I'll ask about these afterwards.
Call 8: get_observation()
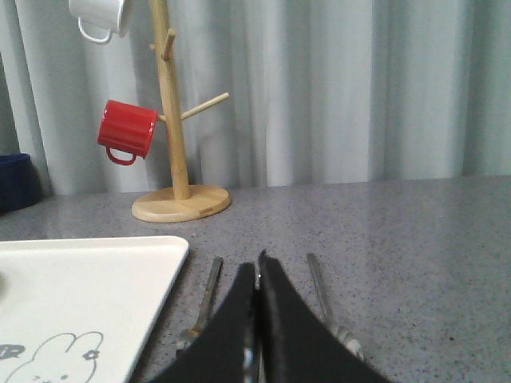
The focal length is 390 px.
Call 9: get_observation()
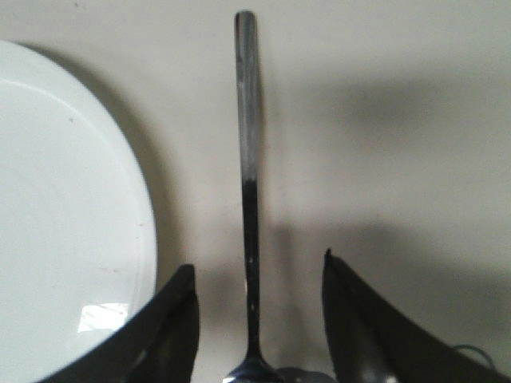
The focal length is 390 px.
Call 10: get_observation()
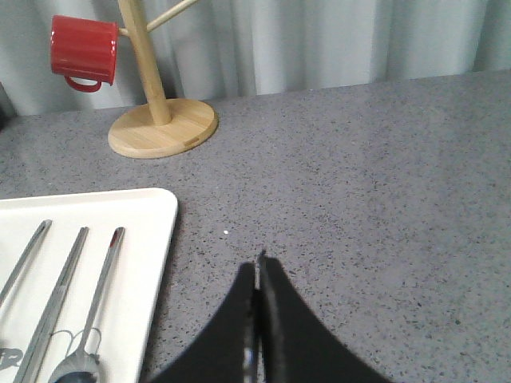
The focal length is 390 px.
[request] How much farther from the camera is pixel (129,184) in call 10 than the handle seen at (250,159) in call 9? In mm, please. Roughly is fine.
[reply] 290
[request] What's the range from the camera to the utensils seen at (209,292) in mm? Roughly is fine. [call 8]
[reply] 357
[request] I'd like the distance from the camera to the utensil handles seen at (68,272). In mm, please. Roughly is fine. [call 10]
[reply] 354
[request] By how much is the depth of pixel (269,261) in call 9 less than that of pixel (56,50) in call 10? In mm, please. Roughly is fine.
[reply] 263
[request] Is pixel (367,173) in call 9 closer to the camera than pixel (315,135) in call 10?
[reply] yep
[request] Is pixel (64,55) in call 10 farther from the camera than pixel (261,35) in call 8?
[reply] nope
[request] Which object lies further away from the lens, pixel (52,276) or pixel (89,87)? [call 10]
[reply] pixel (89,87)
